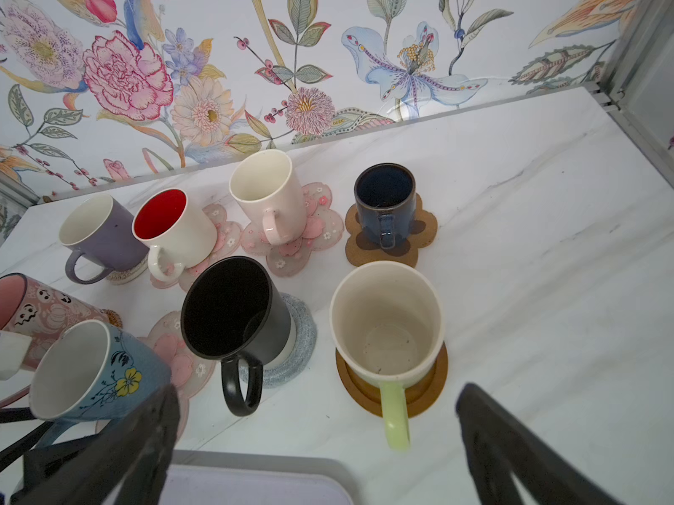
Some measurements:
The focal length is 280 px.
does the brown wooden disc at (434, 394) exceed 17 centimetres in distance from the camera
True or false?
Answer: true
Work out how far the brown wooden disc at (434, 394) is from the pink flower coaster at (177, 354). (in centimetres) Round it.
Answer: 30 centimetres
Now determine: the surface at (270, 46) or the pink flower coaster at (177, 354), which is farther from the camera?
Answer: the surface at (270, 46)
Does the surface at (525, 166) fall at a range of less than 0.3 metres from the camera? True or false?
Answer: false
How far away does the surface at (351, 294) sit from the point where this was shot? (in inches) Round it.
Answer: 10 inches
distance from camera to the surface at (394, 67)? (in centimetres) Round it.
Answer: 45 centimetres
